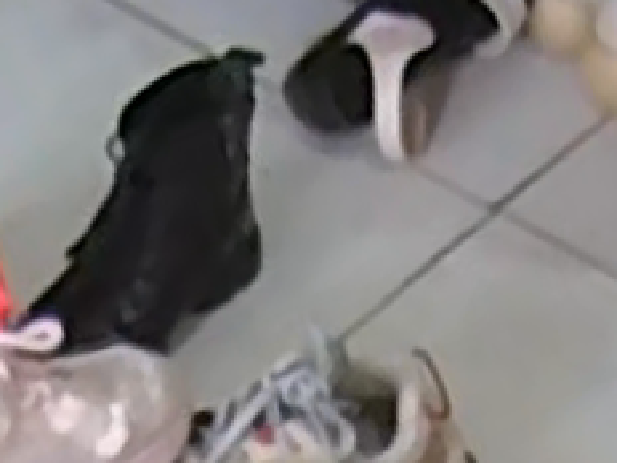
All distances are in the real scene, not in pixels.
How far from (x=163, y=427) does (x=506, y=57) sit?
0.524 m

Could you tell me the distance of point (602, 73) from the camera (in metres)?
1.341

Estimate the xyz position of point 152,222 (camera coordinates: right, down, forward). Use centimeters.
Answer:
(-9.2, -0.5, 108.8)

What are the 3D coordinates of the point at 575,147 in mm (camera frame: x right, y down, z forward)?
(194, -61, 1319)

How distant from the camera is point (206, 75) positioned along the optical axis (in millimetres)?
1109

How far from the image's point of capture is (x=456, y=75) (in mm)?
1369

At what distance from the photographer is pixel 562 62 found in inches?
53.54

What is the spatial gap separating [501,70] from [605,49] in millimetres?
81

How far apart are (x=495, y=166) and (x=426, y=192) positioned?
0.061m

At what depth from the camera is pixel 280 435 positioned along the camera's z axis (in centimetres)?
98.1

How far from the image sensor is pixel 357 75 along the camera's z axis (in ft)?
4.206

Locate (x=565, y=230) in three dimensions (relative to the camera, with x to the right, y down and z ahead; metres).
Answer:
(0.178, -0.001, 1.260)

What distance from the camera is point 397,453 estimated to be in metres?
0.977

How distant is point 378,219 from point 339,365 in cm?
23.8

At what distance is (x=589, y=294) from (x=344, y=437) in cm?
30.9

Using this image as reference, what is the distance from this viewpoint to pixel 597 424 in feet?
3.667

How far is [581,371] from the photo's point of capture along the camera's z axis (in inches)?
45.12
